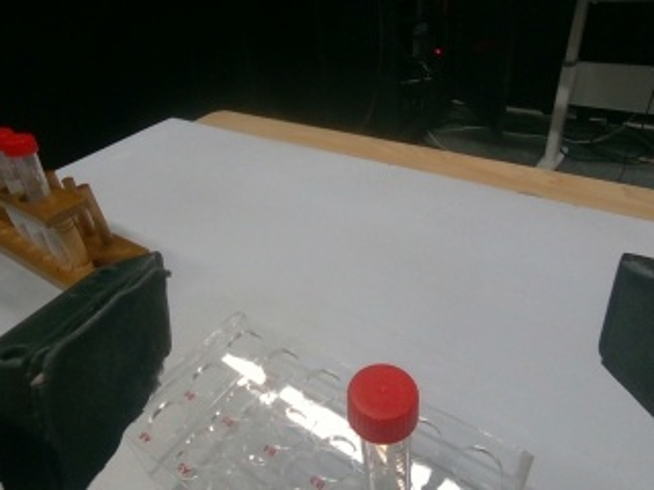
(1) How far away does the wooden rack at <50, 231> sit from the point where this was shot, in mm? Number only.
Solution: 351
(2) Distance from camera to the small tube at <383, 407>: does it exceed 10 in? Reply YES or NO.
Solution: NO
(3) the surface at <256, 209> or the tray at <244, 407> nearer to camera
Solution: tray at <244, 407>
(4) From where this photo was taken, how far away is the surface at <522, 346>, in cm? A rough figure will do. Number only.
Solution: 29
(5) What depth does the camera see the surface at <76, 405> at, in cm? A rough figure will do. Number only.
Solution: 6
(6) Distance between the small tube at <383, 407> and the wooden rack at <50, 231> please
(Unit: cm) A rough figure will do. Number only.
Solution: 33
